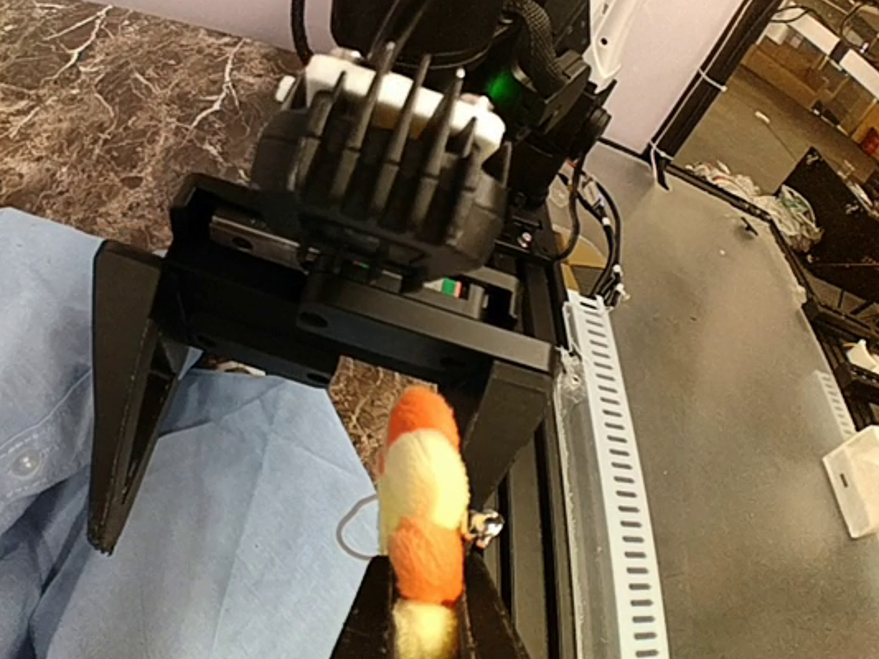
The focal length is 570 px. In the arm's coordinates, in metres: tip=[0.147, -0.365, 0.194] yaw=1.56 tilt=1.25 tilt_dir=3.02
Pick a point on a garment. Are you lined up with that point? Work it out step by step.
Garment: pixel (228, 582)
Going straight down, the gripper lands at: (413, 583)
Offset right in the picture ~ -0.030 m
Offset up in the picture ~ 0.041 m
Picture right, in the arm's axes = (cos(yaw), sin(yaw)) = (cos(1.56), sin(1.56)) = (0.011, 1.000)
Picture up, in the arm's axes = (-sin(yaw), cos(yaw)) = (-1.000, 0.011)
Move = offset right * picture right + offset up * picture up = -0.030 * (0.011, 1.000) + 0.041 * (-1.000, 0.011) = (-0.041, -0.030) m
New position = tip + move = (0.147, -0.365) + (-0.041, -0.030) = (0.106, -0.395) m
Length of the move = sqrt((-0.041)**2 + (-0.030)**2) = 0.051 m
Lined up (within 0.02 m)? 0.051 >= 0.02, so no
